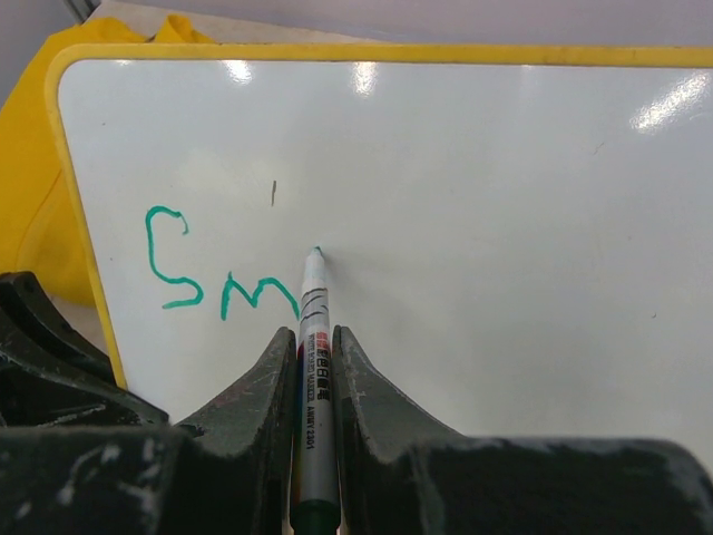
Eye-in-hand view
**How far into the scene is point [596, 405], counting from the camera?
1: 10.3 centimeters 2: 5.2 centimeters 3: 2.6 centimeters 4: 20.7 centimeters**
4: 20.7 centimeters

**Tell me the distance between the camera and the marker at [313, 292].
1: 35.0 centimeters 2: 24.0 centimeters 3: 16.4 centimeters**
3: 16.4 centimeters

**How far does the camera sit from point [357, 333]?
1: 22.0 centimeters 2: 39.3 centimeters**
1: 22.0 centimeters

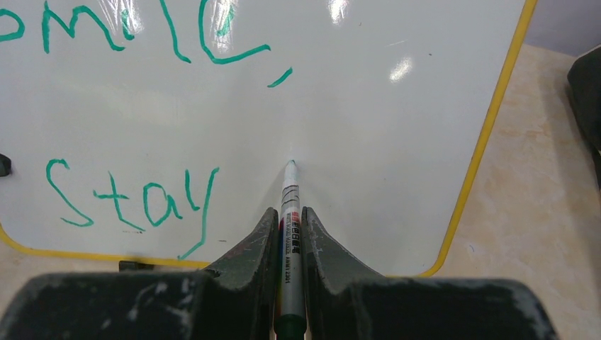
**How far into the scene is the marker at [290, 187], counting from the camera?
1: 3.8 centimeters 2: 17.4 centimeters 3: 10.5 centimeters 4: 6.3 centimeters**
2: 17.4 centimeters

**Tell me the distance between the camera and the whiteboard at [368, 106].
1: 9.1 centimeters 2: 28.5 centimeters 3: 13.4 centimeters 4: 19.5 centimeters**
4: 19.5 centimeters

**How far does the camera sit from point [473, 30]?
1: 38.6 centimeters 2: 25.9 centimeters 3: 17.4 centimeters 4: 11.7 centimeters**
3: 17.4 centimeters

